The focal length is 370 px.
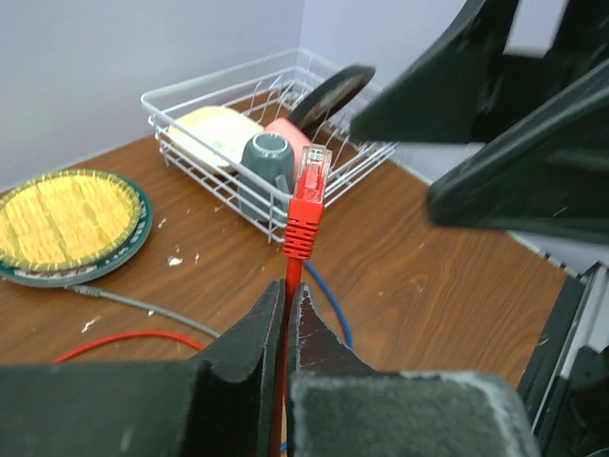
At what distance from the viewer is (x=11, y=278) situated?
0.427m

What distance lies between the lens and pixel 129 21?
0.545 m

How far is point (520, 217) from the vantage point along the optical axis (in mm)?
113

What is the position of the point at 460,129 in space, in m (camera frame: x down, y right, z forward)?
(-0.055, 0.080, 0.199)

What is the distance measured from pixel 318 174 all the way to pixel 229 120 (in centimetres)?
55.6

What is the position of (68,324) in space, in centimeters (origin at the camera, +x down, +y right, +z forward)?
(10.8, -28.3, 42.8)

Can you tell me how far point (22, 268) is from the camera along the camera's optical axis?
17.09 inches

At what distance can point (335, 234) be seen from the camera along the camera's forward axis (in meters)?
0.591

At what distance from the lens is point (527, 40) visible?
558mm

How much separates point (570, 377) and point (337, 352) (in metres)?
0.550

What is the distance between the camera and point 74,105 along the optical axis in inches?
21.85

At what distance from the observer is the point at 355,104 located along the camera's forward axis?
0.795 m

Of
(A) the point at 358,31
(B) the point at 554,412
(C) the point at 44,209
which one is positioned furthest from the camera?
(A) the point at 358,31

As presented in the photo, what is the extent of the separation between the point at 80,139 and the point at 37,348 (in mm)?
342

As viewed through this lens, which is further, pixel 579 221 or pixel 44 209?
pixel 44 209

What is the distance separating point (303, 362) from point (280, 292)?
0.055 metres

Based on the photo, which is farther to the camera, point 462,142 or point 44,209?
point 44,209
